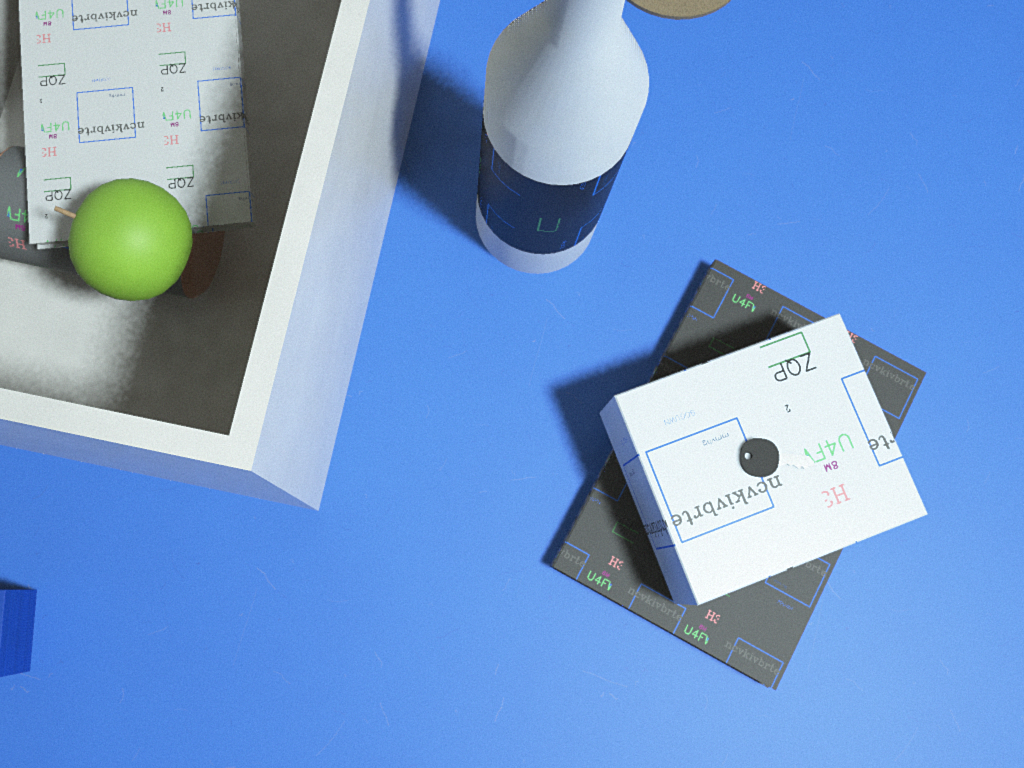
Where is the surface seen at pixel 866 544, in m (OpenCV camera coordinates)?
(0.215, 0.097, 0.649)

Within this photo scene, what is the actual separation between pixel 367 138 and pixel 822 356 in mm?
272

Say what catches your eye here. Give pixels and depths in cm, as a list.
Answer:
- box (779,512): 57.2 cm

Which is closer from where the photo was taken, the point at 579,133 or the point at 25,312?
the point at 579,133

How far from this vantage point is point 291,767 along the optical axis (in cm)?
60.6

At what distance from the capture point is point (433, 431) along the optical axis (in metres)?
0.65

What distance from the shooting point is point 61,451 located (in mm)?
564

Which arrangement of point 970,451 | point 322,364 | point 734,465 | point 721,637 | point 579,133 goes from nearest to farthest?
1. point 579,133
2. point 322,364
3. point 734,465
4. point 721,637
5. point 970,451

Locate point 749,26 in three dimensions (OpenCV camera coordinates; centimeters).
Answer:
(15.8, -23.8, 71.0)

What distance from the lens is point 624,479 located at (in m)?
0.63

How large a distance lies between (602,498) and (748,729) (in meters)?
0.16

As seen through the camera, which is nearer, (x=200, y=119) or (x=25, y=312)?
(x=200, y=119)

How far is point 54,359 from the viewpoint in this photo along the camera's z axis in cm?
63.8

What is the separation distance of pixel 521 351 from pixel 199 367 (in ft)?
0.64

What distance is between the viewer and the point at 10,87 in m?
0.67

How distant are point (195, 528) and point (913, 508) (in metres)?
0.41

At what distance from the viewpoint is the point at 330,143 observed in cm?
44.5

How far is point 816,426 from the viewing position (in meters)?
0.58
